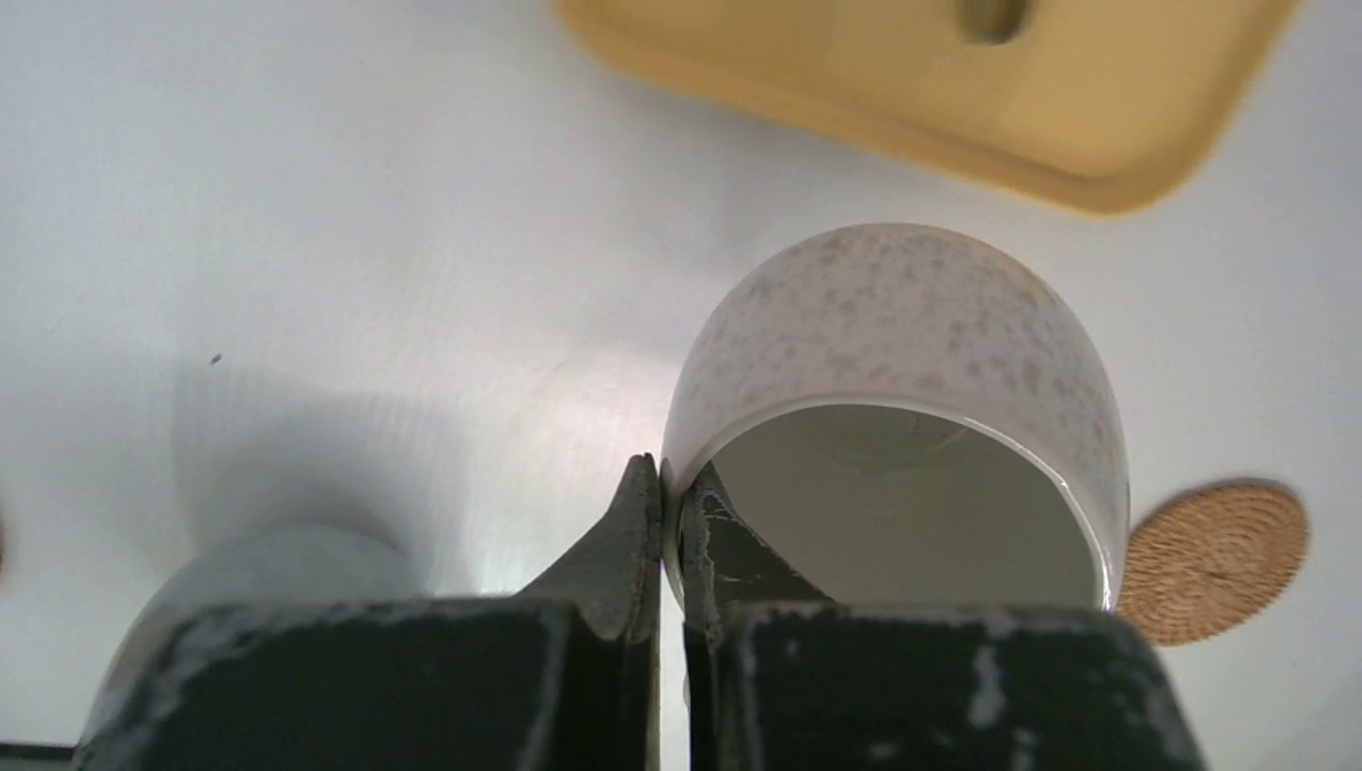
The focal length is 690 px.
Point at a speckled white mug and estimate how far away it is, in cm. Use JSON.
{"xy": [895, 402], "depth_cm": 10.3}
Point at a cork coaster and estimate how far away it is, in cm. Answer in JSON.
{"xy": [1218, 546], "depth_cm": 32.6}
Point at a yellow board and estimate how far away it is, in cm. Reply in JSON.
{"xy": [1070, 111], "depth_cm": 22.1}
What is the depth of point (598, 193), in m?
0.22
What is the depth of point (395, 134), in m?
0.20
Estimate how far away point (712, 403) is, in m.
0.12
